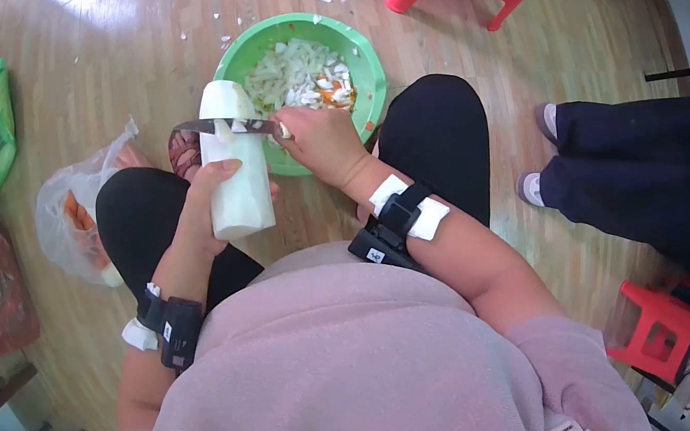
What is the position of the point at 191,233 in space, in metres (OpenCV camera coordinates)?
(-0.146, 0.019, 0.283)

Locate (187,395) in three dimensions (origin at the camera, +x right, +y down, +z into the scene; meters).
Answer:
(-0.105, 0.122, 0.173)

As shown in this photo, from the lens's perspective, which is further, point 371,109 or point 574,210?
point 574,210

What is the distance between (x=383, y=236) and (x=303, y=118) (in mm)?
152

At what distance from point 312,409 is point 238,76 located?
0.648m

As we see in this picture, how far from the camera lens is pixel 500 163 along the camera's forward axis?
2.712 feet

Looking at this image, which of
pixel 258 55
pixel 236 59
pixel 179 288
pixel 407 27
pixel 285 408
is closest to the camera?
pixel 285 408

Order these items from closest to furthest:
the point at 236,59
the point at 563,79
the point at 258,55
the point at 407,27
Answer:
the point at 236,59 < the point at 258,55 < the point at 407,27 < the point at 563,79

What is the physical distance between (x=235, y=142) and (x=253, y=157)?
0.083 feet

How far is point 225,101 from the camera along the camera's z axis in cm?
30.9

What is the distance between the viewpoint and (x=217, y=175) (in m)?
0.279

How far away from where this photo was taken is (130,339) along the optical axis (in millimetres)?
252

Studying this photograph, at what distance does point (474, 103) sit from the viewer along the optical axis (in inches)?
14.13

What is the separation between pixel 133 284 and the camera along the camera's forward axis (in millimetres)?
311

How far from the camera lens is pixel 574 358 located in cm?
17.4

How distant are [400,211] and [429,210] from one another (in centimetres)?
2.9

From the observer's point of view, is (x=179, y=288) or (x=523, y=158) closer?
(x=179, y=288)

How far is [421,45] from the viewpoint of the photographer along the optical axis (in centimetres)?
73.5

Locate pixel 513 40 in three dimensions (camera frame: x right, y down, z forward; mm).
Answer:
(513, -523, 769)

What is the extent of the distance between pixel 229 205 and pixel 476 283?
254 millimetres

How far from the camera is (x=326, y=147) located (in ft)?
1.057

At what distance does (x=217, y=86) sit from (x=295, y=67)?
0.390 meters

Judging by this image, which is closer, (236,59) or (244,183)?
(244,183)
